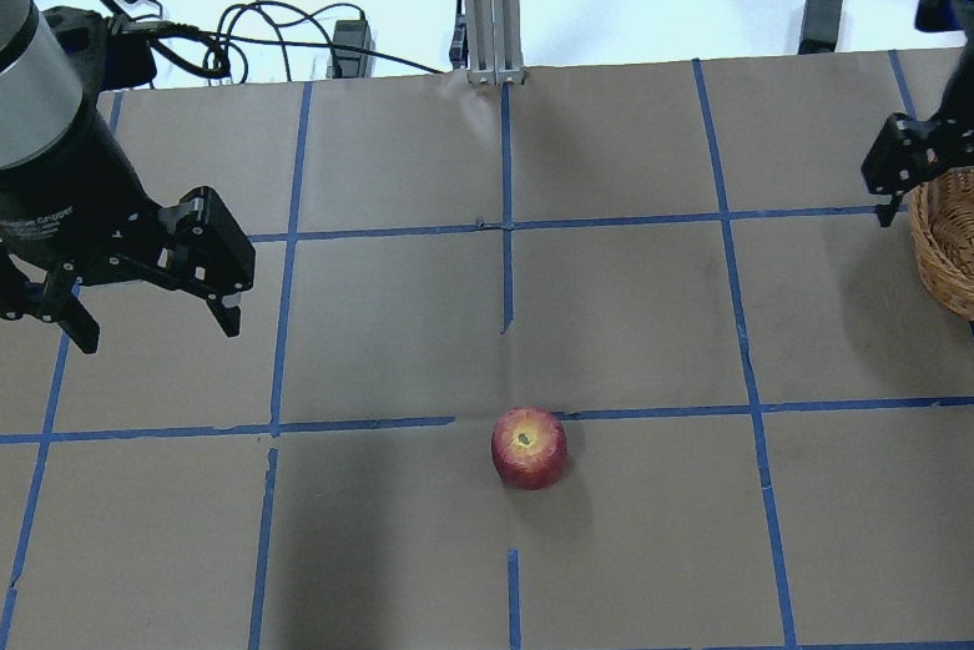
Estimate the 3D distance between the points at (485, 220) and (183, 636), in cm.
54.3
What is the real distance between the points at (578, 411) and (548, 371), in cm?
5.6
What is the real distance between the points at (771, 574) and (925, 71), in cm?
66.0
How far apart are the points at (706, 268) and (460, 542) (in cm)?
40.0
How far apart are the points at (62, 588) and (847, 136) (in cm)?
96.9
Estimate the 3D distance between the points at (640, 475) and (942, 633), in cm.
29.9
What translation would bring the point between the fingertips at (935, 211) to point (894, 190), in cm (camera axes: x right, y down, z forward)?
-5.5, -0.6, -4.3
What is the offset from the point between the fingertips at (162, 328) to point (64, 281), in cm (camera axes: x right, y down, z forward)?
-2.7, -1.8, -7.2
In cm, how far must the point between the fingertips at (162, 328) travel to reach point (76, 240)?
12.8
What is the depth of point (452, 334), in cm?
93.1
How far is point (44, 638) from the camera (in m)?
0.81
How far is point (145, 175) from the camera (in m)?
1.04
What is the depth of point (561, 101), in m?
1.05
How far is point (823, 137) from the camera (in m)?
1.00
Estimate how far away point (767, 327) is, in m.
0.91
